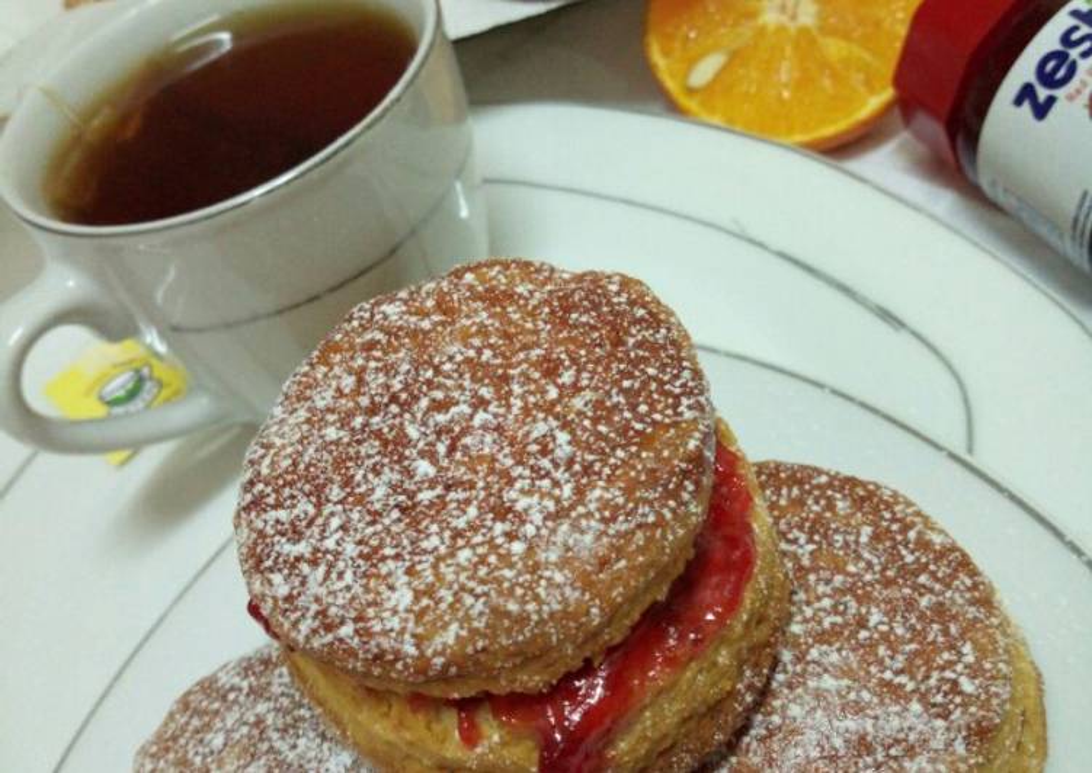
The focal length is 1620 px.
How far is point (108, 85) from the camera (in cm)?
28.2
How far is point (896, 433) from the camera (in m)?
0.25
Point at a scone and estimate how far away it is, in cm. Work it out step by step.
Location: (887, 642)
Endpoints: (774, 462), (969, 770)
Span in the image = √((969 - 774)² + (770 - 462)²) = 365 px
Actual span ≈ 4.8 cm
Distance = focal length · actual span / span in the image = 1620 · 4.8 / 365 = 21.3 cm
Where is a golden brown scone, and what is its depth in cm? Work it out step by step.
Location: (660, 702)
Endpoints: (372, 763), (787, 602)
Span in the image = √((787 - 372)² + (763 - 602)²) = 445 px
Actual span ≈ 5.7 cm
Distance = focal length · actual span / span in the image = 1620 · 5.7 / 445 = 20.8 cm
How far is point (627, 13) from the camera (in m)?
0.36
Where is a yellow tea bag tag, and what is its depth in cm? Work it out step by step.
Location: (115, 384)
Endpoints: (45, 395), (183, 374)
Span in the image = √((183 - 45)² + (395 - 374)²) = 140 px
Actual span ≈ 2.7 cm
Distance = focal length · actual span / span in the image = 1620 · 2.7 / 140 = 31.2 cm
